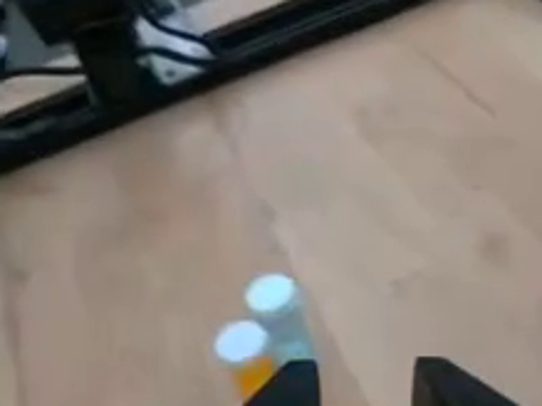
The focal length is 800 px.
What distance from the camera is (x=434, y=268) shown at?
0.489 meters

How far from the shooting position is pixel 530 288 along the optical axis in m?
0.457

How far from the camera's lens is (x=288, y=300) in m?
0.414

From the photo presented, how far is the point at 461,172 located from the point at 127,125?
312 millimetres

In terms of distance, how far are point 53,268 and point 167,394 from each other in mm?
170

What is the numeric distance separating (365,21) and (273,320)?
40.5 centimetres

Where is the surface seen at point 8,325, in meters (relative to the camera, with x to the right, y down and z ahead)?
(-0.181, 0.085, 0.552)

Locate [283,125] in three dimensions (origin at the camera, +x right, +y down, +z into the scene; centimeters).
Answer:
(1.0, -6.2, 65.4)

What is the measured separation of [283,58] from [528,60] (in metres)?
0.217

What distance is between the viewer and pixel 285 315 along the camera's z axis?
0.419m

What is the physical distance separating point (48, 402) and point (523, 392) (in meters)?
0.279

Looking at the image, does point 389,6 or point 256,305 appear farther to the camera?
point 389,6

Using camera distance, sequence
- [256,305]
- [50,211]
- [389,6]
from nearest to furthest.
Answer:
[256,305] → [50,211] → [389,6]

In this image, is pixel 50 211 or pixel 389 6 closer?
pixel 50 211

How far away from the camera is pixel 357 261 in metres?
0.510

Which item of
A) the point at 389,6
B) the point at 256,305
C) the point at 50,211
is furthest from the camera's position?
the point at 389,6

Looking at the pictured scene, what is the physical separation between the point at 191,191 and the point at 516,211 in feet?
0.796

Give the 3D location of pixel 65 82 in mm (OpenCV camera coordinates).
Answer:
(-202, -117, 802)

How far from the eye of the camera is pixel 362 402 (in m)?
0.426

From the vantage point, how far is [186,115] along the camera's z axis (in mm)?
709

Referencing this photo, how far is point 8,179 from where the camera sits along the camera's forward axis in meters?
0.704

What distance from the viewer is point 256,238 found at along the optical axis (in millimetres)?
553
